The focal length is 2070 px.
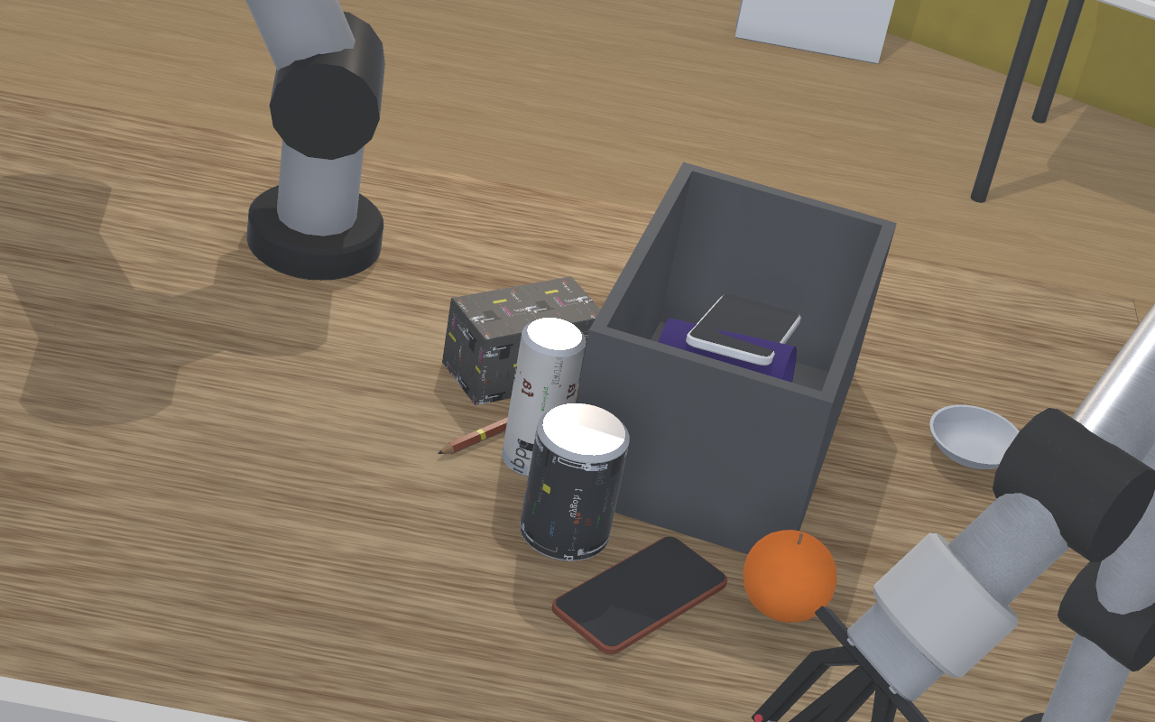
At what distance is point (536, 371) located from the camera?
1.686 meters

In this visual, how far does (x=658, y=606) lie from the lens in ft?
5.353

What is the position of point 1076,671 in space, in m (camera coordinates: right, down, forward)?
(0.355, 0.221, 1.475)

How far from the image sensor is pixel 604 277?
202.1cm

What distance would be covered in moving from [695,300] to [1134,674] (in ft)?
1.757

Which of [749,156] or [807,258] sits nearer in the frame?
[807,258]

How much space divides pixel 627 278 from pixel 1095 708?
511 mm

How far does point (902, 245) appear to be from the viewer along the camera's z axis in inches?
138.84

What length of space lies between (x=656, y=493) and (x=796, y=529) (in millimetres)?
118

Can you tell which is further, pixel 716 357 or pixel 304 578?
pixel 716 357

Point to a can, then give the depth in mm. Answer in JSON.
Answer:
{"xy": [574, 481], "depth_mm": 1619}

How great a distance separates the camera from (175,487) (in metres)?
1.672

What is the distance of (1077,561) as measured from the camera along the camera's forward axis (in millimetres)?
1772

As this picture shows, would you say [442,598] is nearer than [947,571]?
No

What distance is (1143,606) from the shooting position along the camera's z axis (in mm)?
1423

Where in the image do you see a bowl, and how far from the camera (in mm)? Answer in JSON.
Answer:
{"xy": [972, 435], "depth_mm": 1892}

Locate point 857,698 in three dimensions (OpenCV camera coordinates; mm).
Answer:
(149, 180, 1103)

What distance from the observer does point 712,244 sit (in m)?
1.906

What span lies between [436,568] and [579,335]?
22.4cm
